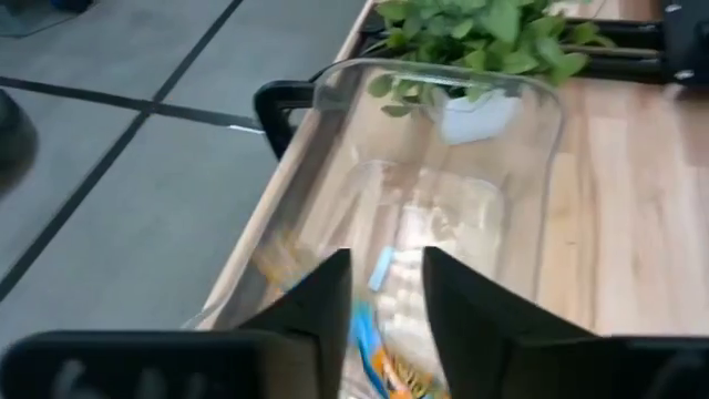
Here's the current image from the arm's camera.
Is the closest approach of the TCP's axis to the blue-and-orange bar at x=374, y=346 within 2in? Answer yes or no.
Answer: No.
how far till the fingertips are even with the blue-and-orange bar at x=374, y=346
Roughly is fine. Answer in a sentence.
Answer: Only counting the approach direction, the blue-and-orange bar at x=374, y=346 is forward of the fingertip plane by 4in.
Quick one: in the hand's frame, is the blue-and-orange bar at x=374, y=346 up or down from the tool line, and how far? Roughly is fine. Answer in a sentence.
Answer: The gripper's vertical error to the blue-and-orange bar at x=374, y=346, expressed in its own frame, is 5in down.
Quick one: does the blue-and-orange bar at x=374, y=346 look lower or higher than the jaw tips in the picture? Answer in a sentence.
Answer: In the picture, the blue-and-orange bar at x=374, y=346 appears lower than the jaw tips.
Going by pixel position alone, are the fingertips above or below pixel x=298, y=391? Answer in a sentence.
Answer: The fingertips appear above pixel x=298, y=391 in the photo.
